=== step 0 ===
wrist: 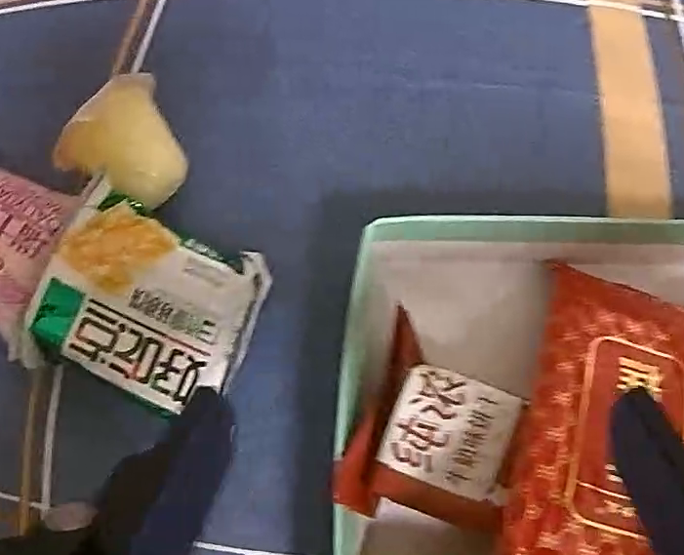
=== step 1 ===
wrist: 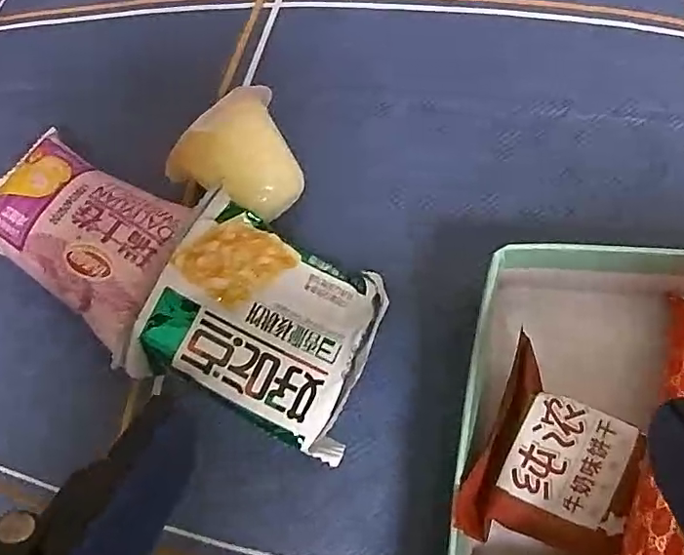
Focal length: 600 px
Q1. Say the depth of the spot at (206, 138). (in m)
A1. 0.188

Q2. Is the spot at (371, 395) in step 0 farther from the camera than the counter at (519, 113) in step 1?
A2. No

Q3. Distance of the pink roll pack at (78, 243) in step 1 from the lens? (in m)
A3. 0.190

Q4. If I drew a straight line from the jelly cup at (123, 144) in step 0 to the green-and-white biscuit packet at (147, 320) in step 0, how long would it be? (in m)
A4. 0.060

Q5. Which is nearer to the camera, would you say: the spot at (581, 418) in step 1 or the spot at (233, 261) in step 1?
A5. spot at (581, 418) in step 1

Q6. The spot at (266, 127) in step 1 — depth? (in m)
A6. 0.200

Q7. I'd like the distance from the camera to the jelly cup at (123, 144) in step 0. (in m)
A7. 0.188

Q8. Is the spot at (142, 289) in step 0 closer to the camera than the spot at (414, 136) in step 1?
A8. Yes

